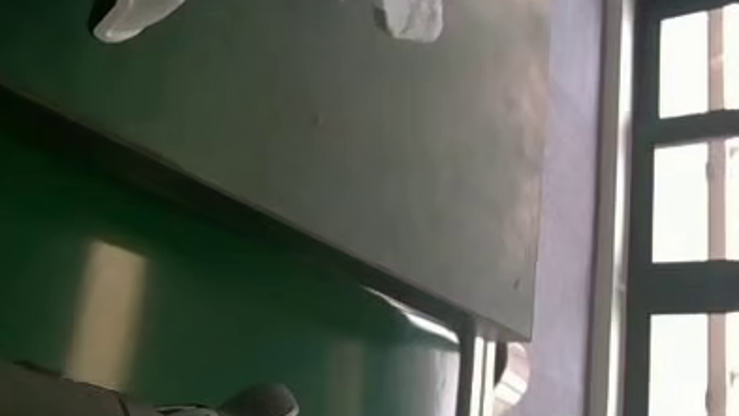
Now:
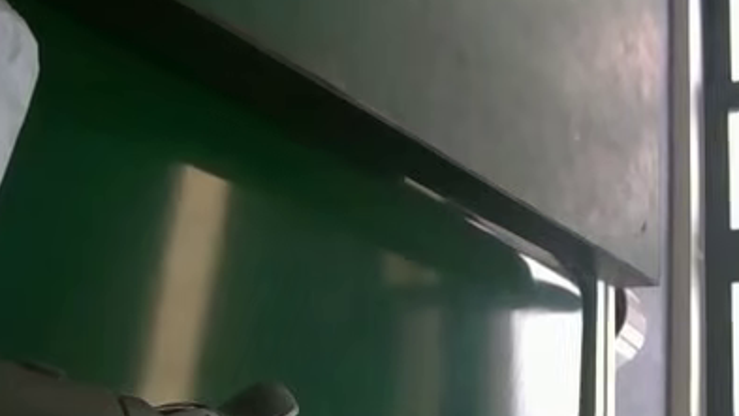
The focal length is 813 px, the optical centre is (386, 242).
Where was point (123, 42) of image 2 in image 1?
out of view
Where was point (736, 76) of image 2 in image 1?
[663, 113]
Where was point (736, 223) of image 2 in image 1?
[657, 256]
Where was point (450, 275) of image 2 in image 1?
[309, 331]
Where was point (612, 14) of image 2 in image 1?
[493, 71]
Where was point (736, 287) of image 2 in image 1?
[655, 319]
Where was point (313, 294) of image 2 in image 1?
[148, 356]
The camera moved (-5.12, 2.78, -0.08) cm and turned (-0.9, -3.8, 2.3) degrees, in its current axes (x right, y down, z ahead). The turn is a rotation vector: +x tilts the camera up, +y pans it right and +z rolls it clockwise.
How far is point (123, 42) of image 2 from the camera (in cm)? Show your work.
In image 1: out of view, so can't triangulate
Depth ≈ 32.1 cm
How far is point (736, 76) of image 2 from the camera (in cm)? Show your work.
In image 1: (663, 113)
Lens distortion: small
Without the rotation = (663, 113) rotated by (0.9, 3.8, -2.3) degrees = (720, 84)
Parallax in x = 720 − 736 = -16 px
Pixels from centre = 720 − 386 = 334 px
Depth = (focal length × move right − pixels from centre × move ahead) ÷ parallax = (813 × (-5.12) − 334 × (-0.08)) ÷ (-16) = (-4162.56 − (-26.72)) ÷ (-16) = -4135.84 ÷ (-16) = 258.5 cm
